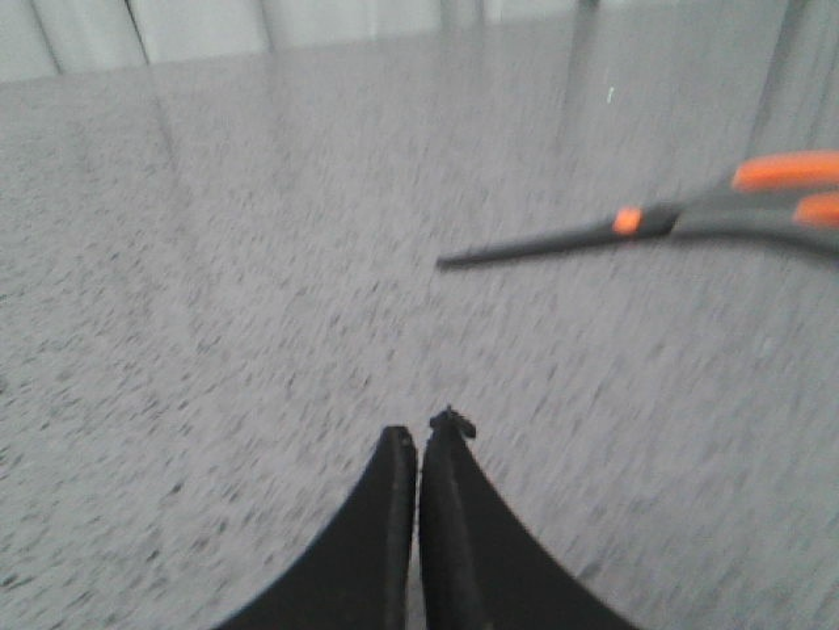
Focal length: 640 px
Distance from the fingertips to the scissors at (779, 197): 24.3 cm.
